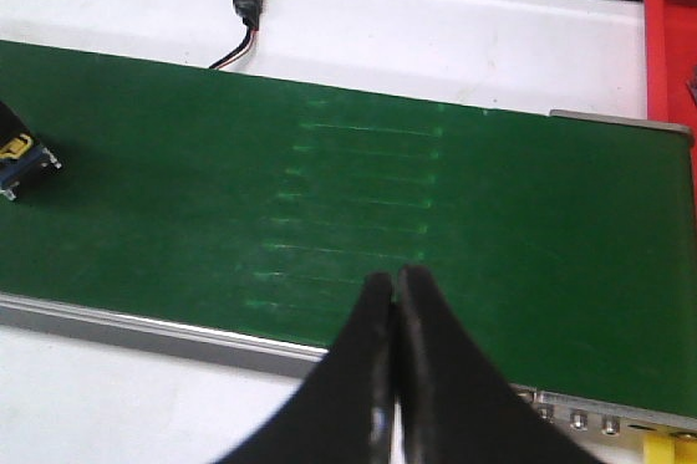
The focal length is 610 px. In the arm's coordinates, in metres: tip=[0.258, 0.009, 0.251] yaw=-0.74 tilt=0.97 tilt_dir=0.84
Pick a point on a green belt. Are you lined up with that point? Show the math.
Green belt: at (498, 204)
Where the gripper would land if lowered straight down: below the image
Offset right in the image ≈ 0.045 m
Offset up in the image ≈ 0.117 m
Image right, in the arm's axes = (cos(yaw), sin(yaw)) = (cos(-0.74), sin(-0.74)) = (0.738, -0.674)
Image up, in the arm's axes = (-sin(yaw), cos(yaw)) = (0.674, 0.738)
Move = offset right × image right + offset up × image up = 0.045 × (0.738, -0.674) + 0.117 × (0.674, 0.738) = (0.112, 0.056) m
Goal = tip + move = (0.258, 0.009) + (0.112, 0.056) = (0.370, 0.065) m
Length of the move = √(0.112² + 0.056²) = 0.125 m
Lined up (within 0.02 m)? 0.125 ≥ 0.02, so no
